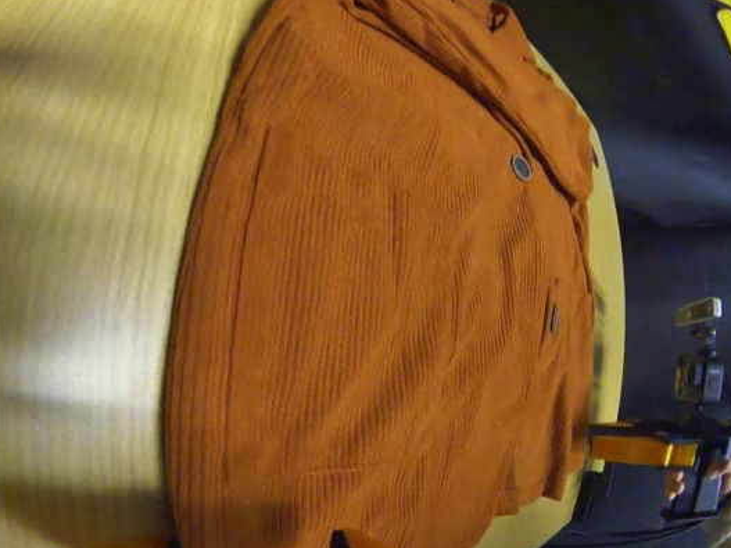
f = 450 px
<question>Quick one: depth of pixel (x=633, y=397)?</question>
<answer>Around 899 millimeters.</answer>
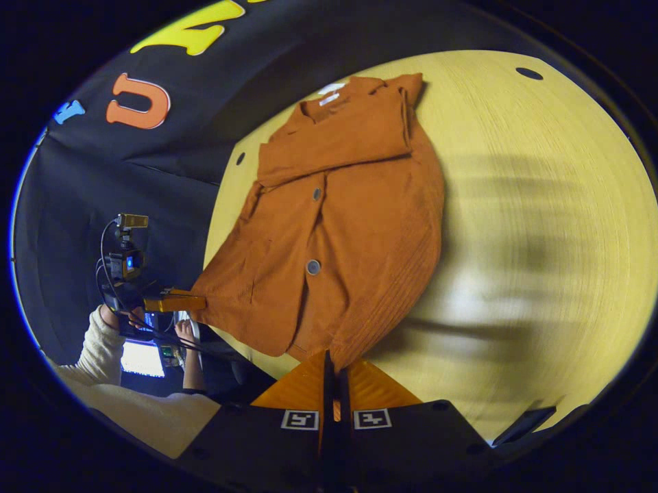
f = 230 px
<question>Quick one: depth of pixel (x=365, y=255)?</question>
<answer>Around 266 millimeters.</answer>
